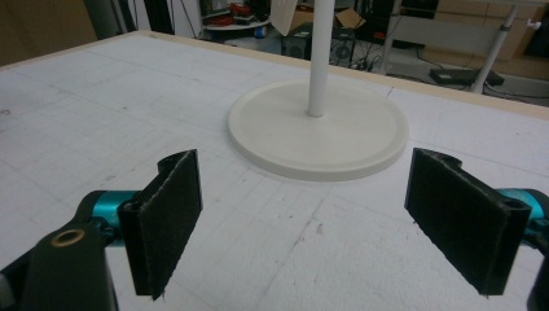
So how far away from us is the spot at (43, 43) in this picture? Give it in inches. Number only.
64.0
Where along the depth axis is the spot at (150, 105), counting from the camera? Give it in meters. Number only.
0.382
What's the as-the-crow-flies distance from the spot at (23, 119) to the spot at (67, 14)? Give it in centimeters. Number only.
179.1
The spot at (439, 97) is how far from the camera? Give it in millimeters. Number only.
398
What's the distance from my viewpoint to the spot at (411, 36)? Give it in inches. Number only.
71.0
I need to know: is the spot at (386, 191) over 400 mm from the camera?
no
